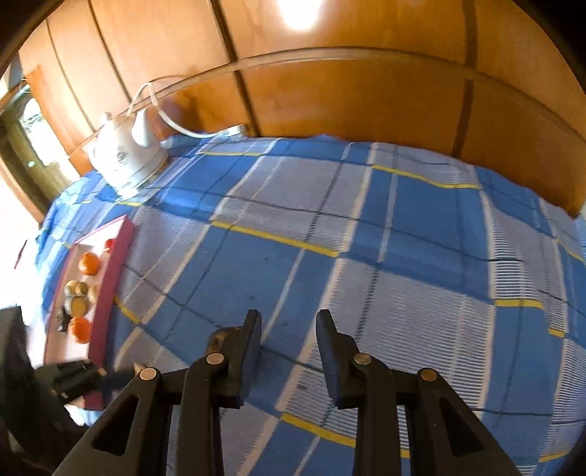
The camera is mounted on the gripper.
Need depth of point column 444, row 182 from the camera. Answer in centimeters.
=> About 24.3 centimeters
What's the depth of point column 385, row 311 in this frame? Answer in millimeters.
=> About 178 millimeters
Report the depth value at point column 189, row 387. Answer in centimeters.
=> About 6.1 centimeters
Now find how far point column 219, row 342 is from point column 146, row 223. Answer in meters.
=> About 0.243 meters
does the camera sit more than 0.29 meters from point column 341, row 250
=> No
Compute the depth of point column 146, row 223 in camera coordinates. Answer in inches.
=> About 11.8 inches
